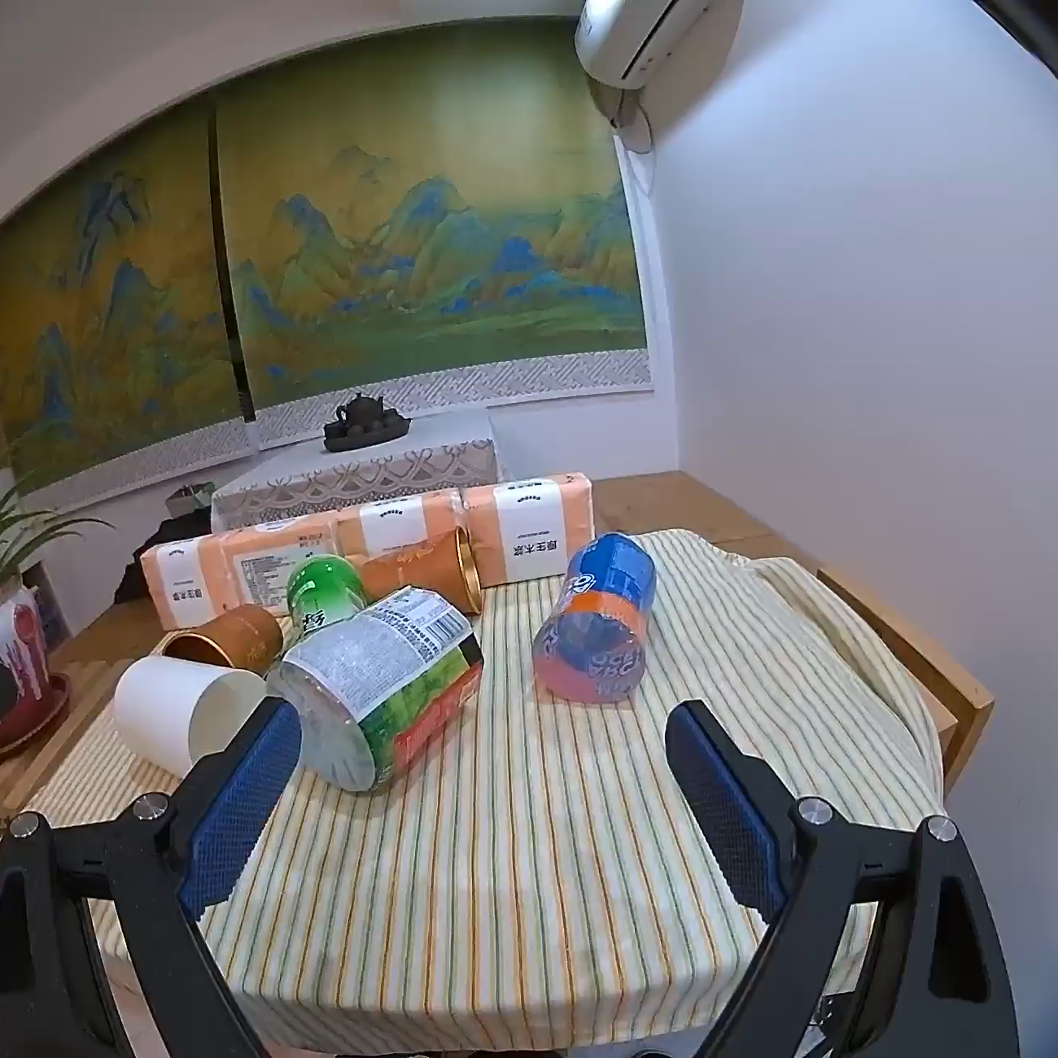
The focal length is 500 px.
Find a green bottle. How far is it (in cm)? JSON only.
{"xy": [326, 592], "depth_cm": 36.3}
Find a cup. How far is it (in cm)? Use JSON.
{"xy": [177, 710], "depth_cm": 22.7}
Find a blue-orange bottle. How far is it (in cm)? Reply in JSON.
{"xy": [589, 652], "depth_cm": 28.4}
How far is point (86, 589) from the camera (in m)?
1.978
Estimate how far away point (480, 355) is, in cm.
169.2
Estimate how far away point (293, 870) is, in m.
0.205
